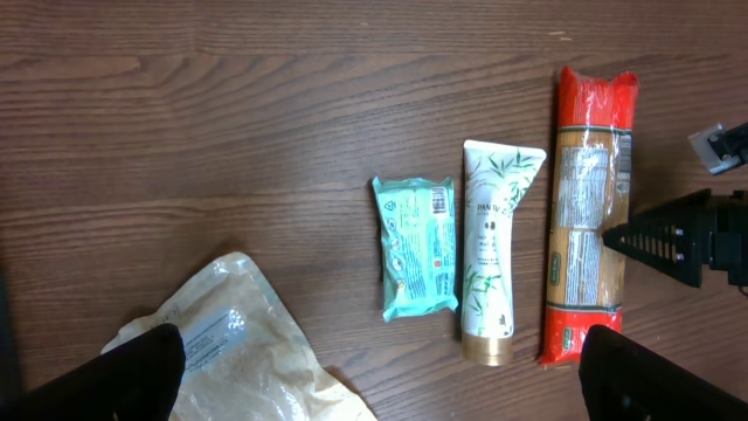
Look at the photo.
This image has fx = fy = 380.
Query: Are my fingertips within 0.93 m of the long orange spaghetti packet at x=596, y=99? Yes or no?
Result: Yes.
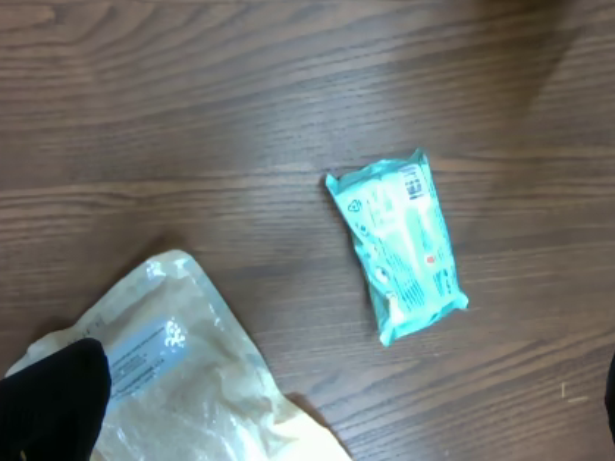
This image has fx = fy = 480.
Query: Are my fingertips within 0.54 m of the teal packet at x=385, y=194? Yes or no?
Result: Yes.
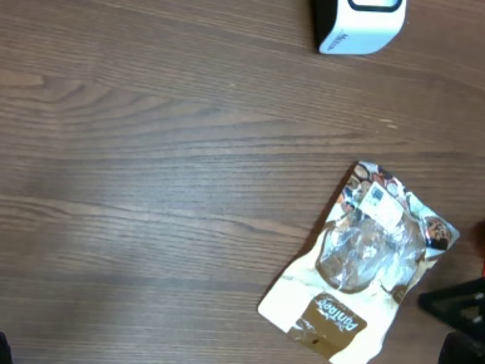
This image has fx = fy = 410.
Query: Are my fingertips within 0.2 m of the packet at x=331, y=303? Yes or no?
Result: No.
